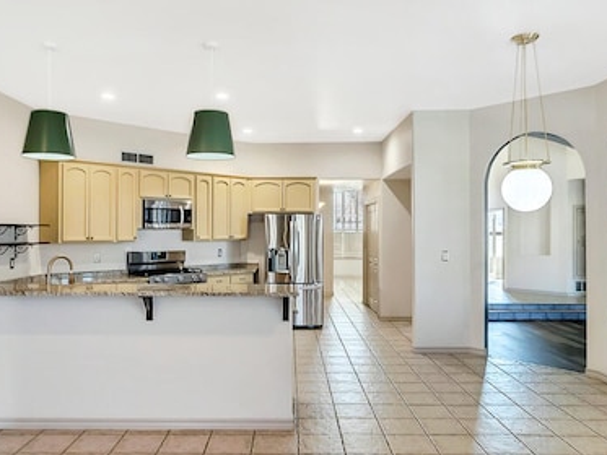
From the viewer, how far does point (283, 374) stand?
3.57 meters

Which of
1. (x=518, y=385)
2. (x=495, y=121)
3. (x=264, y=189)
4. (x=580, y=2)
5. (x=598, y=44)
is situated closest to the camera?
(x=580, y=2)

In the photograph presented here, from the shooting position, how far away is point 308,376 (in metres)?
4.88

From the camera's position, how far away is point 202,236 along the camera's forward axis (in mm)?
6752

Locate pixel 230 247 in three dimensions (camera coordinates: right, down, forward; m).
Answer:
(-1.10, 0.31, 7.58)

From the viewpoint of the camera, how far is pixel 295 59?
13.4 feet

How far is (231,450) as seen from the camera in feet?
10.5

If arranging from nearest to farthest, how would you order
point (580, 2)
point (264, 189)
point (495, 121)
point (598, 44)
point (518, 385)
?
1. point (580, 2)
2. point (598, 44)
3. point (518, 385)
4. point (495, 121)
5. point (264, 189)

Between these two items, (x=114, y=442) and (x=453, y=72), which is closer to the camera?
(x=114, y=442)

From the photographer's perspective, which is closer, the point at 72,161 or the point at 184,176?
the point at 72,161

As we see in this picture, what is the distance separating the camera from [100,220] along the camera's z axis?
568 cm

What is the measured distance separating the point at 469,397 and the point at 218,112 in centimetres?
304

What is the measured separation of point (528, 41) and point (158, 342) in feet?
11.0

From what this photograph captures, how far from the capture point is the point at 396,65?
171 inches

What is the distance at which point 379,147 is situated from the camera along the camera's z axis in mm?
7820

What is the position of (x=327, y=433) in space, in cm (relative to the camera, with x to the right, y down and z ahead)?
(16, 141, 351)

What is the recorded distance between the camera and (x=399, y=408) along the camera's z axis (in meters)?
4.01

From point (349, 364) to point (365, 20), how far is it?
335 cm

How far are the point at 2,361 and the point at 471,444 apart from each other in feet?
10.6

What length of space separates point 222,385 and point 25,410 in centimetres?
139

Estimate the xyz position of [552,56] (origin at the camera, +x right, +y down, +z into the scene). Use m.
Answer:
(1.91, -1.32, 4.19)

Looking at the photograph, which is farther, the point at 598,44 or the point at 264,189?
the point at 264,189

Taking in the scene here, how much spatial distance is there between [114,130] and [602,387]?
5.74 m
